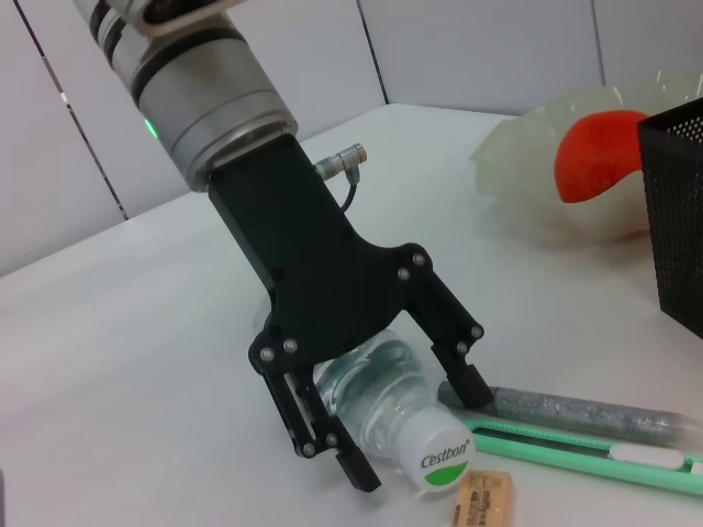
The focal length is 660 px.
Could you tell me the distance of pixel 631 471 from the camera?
27.1 centimetres

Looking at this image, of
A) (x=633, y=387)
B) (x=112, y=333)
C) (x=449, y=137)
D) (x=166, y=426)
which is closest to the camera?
(x=633, y=387)

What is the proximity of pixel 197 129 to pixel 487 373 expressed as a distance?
20.3 cm

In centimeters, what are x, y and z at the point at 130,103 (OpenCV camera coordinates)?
(-28.2, -19.9, 82.8)

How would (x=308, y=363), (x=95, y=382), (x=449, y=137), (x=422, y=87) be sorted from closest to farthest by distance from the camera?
(x=308, y=363) < (x=95, y=382) < (x=449, y=137) < (x=422, y=87)

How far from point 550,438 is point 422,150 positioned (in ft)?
1.595

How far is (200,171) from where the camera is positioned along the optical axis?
271mm

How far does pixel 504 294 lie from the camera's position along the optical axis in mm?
431

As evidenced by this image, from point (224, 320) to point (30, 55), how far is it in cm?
46.0

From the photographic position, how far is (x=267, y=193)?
0.889 feet

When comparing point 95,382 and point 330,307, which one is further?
point 95,382

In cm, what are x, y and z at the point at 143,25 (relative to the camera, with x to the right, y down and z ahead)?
(-8.0, -8.9, 25.0)

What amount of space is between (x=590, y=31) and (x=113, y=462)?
1.752 ft

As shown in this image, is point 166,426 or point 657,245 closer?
point 657,245

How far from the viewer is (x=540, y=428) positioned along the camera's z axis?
31.6 centimetres

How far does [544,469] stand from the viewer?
29.5 centimetres

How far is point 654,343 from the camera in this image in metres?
0.347

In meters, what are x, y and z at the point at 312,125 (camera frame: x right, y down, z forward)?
(-0.066, -0.198, 0.944)

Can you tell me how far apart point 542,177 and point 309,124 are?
48.6cm

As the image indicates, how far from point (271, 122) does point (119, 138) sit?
0.629 meters

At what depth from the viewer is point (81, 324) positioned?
60.0 centimetres

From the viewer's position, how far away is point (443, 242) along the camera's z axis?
0.526 meters
